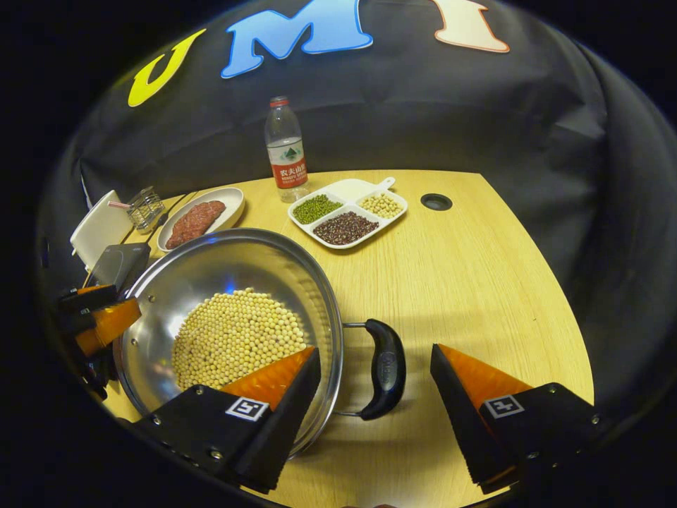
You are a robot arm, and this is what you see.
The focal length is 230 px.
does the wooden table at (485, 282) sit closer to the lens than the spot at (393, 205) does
Yes
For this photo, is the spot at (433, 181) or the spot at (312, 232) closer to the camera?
The spot at (312, 232)
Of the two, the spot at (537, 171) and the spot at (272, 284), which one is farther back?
The spot at (537, 171)
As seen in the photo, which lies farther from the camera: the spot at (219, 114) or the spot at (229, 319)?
The spot at (219, 114)
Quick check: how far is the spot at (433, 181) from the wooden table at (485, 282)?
28.4 cm
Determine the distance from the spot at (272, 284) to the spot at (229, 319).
7.0 cm
